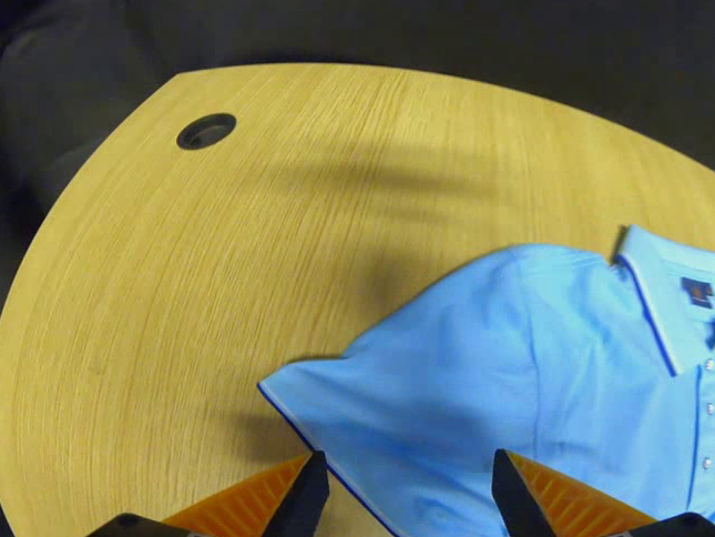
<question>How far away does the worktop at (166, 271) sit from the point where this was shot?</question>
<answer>Roughly 22.5 cm from the viewpoint.</answer>
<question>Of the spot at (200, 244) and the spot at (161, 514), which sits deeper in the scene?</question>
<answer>Looks like the spot at (200, 244).</answer>
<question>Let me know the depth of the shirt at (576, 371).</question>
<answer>Roughly 16.8 cm from the viewpoint.</answer>
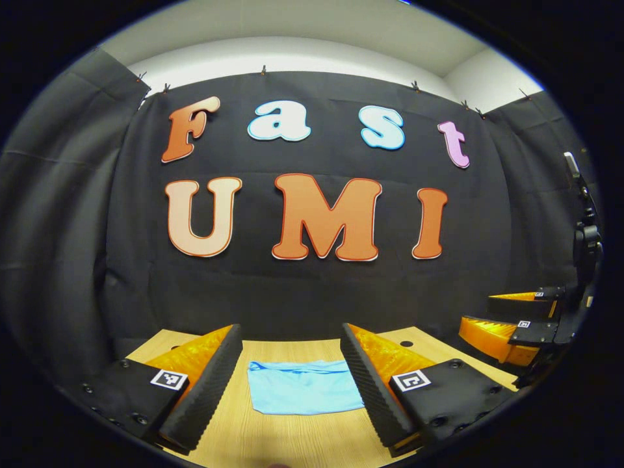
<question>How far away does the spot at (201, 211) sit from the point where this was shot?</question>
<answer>Roughly 69.2 cm from the viewpoint.</answer>
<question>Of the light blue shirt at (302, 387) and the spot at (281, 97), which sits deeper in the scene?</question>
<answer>Looks like the spot at (281, 97).</answer>
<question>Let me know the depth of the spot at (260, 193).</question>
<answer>Roughly 70.4 cm from the viewpoint.</answer>
